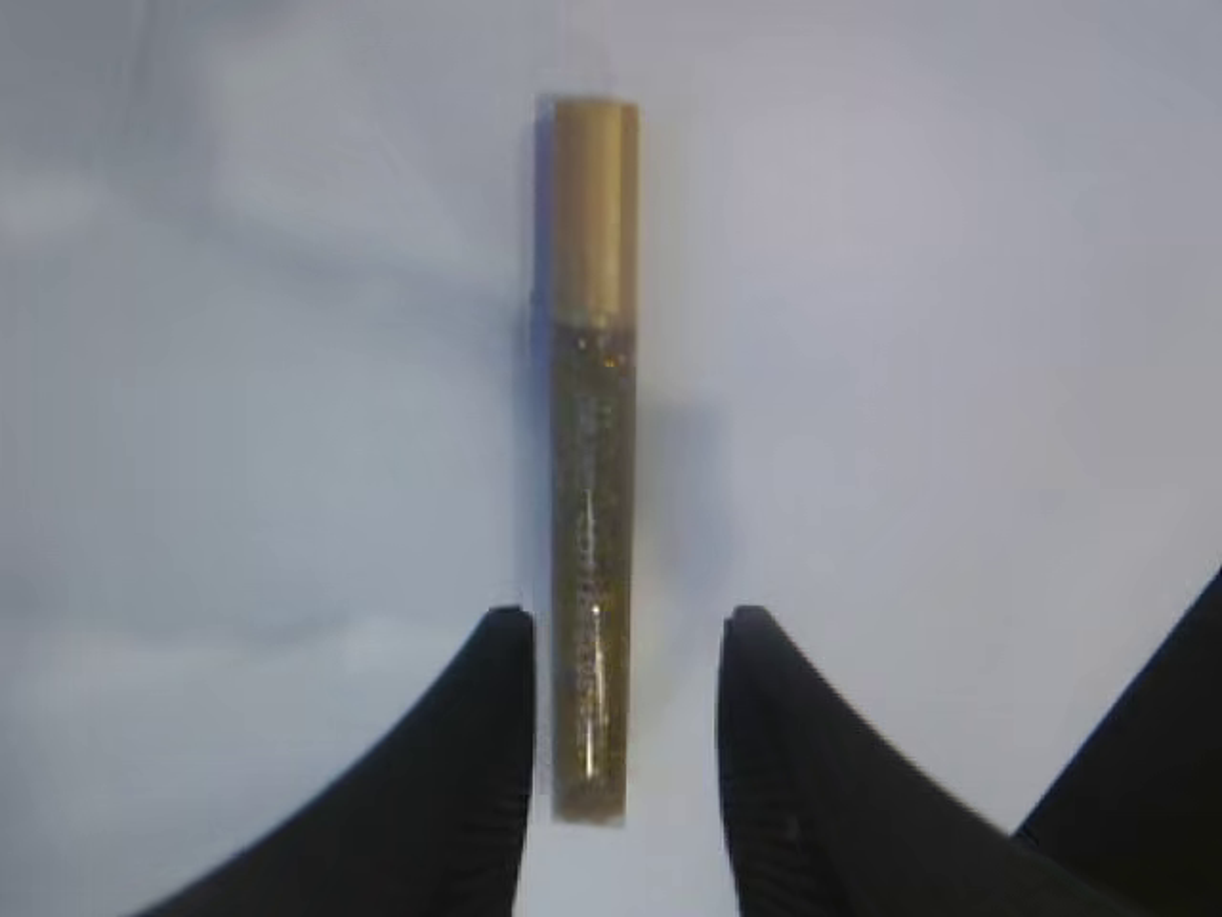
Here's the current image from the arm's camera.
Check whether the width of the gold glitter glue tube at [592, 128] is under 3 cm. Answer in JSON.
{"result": true}
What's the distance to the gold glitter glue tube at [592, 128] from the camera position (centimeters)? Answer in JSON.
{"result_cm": 13}
